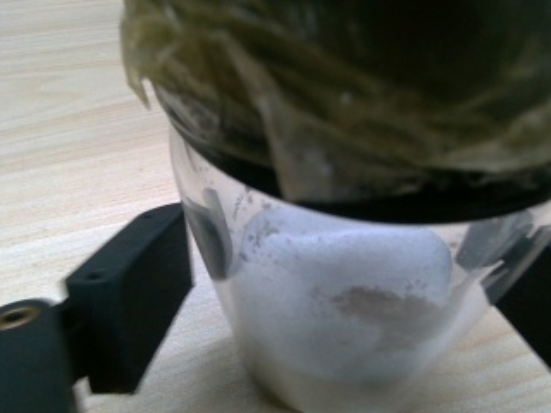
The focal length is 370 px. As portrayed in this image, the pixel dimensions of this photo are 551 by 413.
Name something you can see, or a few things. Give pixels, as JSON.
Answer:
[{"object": "clear jar", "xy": [350, 317]}]

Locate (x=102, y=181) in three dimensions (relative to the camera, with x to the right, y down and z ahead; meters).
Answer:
(-0.081, -0.012, 0.180)

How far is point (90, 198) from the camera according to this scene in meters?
0.17

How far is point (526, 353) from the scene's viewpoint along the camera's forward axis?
0.448 ft

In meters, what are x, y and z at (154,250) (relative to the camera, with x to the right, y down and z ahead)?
(-0.025, 0.009, 0.078)

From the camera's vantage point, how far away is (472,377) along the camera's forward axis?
133 mm

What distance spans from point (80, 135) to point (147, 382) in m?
0.13

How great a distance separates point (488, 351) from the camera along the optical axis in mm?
139

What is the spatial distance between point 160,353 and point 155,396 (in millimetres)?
15

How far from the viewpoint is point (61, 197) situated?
0.17 metres

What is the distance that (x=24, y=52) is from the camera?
0.25 metres

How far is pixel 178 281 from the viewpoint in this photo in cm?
9.0

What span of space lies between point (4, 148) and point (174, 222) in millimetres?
158

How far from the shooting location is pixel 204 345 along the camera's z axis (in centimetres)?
14.4

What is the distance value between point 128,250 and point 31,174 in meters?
0.14

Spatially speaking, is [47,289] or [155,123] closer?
[47,289]

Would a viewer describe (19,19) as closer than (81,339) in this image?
No

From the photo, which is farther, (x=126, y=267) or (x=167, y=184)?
(x=167, y=184)
